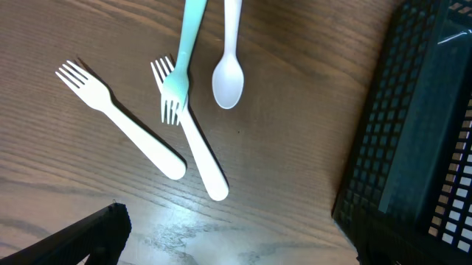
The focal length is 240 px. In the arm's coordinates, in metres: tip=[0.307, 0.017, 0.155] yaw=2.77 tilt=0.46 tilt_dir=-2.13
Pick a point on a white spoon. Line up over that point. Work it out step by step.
White spoon: at (228, 76)
Where the gripper would land: (222, 163)
Offset right in the picture ≈ 0.006 m
Offset up in the picture ≈ 0.092 m
Picture right, in the arm's axes = (cos(yaw), sin(yaw)) = (cos(2.77), sin(2.77)) = (-0.932, 0.363)
Picture up, in the arm's axes = (-sin(yaw), cos(yaw)) = (-0.363, -0.932)
Move = offset right × picture right + offset up × picture up = 0.006 × (-0.932, 0.363) + 0.092 × (-0.363, -0.932) = (-0.039, -0.084) m
New position = tip + move = (0.307, 0.017) + (-0.039, -0.084) = (0.268, -0.067) m
Distance to move = √((-0.039)² + (-0.084)²) = 0.093 m
Lined up before the move (within 0.02 m)? 0.093 ≥ 0.02, so no
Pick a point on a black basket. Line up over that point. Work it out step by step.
Black basket: at (402, 213)
Where the gripper would land: (222, 163)
Offset right in the picture ≈ 0.210 m
Offset up in the picture ≈ -0.059 m
Picture right, in the arm's axes = (cos(yaw), sin(yaw)) = (cos(2.77), sin(2.77)) = (-0.932, 0.363)
Picture up, in the arm's axes = (-sin(yaw), cos(yaw)) = (-0.363, -0.932)
Move = offset right × picture right + offset up × picture up = 0.210 × (-0.932, 0.363) + (-0.059) × (-0.363, -0.932) = (-0.174, 0.131) m
New position = tip + move = (0.307, 0.017) + (-0.174, 0.131) = (0.133, 0.148) m
Distance to move = √((-0.174)² + 0.131²) = 0.218 m
Lined up before the move (within 0.02 m)? 0.218 ≥ 0.02, so no
